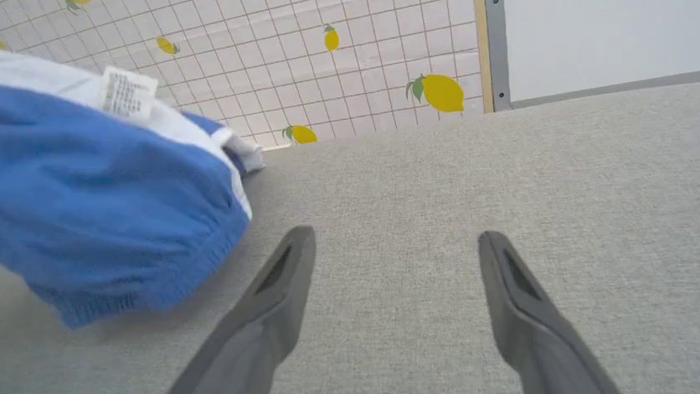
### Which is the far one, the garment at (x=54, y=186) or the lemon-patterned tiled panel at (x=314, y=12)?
The lemon-patterned tiled panel is the farther one.

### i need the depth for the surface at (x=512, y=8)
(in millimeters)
883 millimeters or so.

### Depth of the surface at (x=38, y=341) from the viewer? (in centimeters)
That's 26.4 centimeters.

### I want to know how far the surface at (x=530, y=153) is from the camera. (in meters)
0.295 meters, roughly.

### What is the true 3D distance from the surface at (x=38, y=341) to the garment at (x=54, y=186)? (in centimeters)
12.6 centimeters or so.

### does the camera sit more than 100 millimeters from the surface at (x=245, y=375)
No

